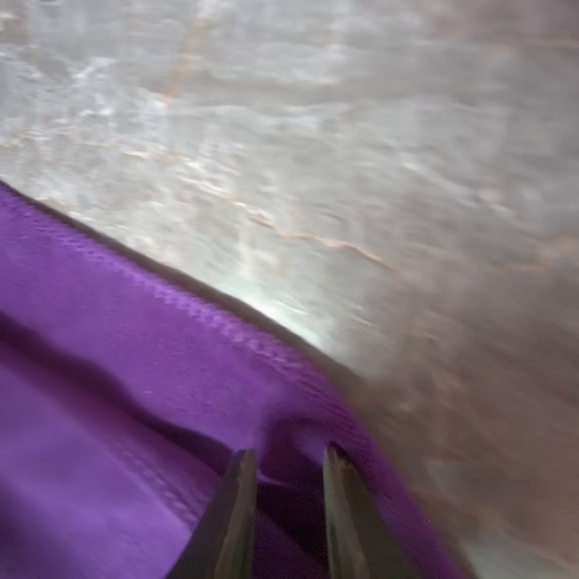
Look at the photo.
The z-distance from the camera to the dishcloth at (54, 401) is 122 millimetres.
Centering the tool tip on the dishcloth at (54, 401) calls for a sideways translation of 88 millimetres left.
